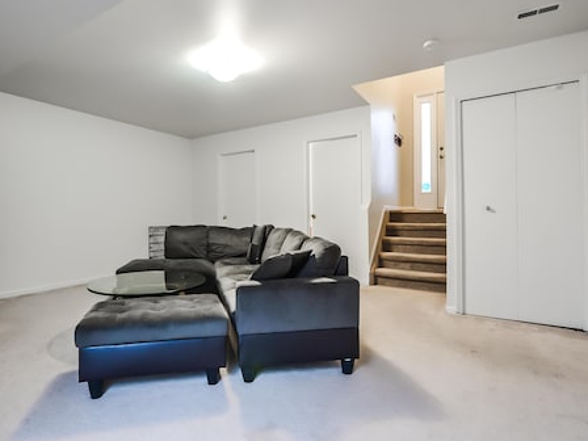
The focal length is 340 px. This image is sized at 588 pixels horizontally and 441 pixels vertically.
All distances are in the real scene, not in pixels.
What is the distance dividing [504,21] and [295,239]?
2214 millimetres

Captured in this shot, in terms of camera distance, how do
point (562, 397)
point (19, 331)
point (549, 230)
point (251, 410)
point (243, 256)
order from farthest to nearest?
1. point (243, 256)
2. point (549, 230)
3. point (19, 331)
4. point (562, 397)
5. point (251, 410)

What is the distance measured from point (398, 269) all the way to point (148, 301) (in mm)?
3397

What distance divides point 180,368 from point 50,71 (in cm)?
293

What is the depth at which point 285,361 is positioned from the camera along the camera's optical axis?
2.00 m

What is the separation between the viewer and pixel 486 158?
326cm

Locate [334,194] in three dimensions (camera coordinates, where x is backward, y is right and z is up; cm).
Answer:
(-489, 50, 35)

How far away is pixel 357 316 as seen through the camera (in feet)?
6.86

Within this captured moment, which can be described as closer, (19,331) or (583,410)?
(583,410)

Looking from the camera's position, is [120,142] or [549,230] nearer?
[549,230]

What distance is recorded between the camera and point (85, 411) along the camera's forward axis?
1.51 meters

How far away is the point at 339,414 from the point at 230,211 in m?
4.37

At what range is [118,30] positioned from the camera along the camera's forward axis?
2282 mm

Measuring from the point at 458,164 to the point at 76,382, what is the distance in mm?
3379

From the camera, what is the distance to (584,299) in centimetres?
300

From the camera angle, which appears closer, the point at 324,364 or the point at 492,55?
the point at 324,364

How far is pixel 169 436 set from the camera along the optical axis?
139 cm

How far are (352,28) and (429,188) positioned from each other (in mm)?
4349

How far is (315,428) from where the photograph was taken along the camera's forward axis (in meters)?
1.52

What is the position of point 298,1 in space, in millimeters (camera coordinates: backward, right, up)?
(-2143, 9, 1338)

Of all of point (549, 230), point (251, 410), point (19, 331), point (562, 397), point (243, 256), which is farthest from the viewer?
point (243, 256)

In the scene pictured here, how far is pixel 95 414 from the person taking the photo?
4.92 feet

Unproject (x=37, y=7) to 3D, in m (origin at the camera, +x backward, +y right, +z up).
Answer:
(-1.65, -1.37, 1.14)
